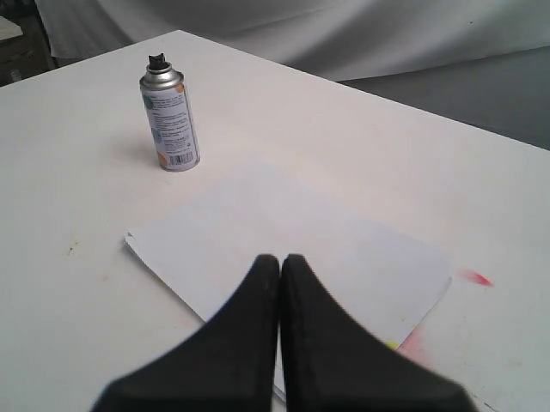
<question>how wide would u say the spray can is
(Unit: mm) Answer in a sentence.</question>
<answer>To grasp the spray can, the gripper must open about 55 millimetres.</answer>
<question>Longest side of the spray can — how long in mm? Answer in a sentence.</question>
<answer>The object referred to as the spray can is roughly 158 millimetres long.</answer>
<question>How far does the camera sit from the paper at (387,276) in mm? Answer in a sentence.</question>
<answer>The paper at (387,276) lies at roughly 442 millimetres from the camera.</answer>
